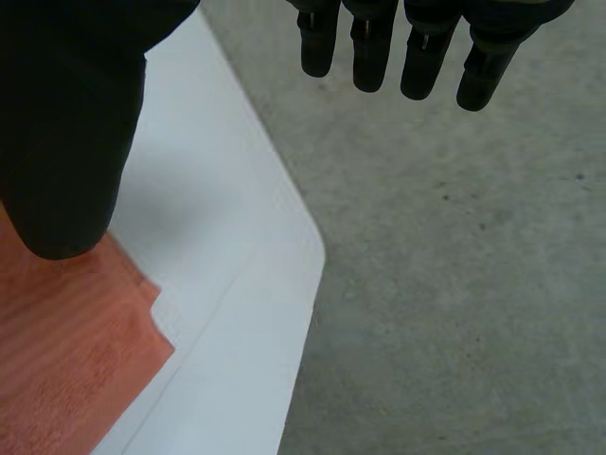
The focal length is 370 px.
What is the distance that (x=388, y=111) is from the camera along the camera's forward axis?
0.538 metres

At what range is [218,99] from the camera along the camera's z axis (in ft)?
1.541

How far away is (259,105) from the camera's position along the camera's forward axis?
0.570 meters

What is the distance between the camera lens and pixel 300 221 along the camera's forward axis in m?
0.572

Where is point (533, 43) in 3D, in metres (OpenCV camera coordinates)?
(0.297, -0.230, 0.469)

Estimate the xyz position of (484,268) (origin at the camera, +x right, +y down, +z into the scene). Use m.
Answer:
(0.304, 0.073, 0.612)

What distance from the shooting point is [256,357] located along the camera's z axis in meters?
0.335

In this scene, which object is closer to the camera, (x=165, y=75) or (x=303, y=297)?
(x=165, y=75)

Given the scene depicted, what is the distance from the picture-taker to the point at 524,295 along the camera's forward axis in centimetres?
61.7

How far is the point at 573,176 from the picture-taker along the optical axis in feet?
1.724

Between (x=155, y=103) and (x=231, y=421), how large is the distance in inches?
10.87

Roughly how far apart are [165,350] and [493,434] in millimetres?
795

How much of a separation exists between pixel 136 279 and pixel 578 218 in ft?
1.982

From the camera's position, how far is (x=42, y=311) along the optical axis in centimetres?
18.3

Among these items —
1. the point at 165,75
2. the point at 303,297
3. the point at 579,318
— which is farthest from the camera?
the point at 579,318

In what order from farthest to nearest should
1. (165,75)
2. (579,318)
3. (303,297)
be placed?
1. (579,318)
2. (303,297)
3. (165,75)

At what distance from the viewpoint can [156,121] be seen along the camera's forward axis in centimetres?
33.0

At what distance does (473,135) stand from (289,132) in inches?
10.61

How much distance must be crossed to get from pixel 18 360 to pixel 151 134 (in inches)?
8.06

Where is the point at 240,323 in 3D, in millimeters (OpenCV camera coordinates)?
(-53, 88, 331)

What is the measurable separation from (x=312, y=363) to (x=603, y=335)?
518 millimetres

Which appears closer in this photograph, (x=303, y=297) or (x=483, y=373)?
(x=303, y=297)
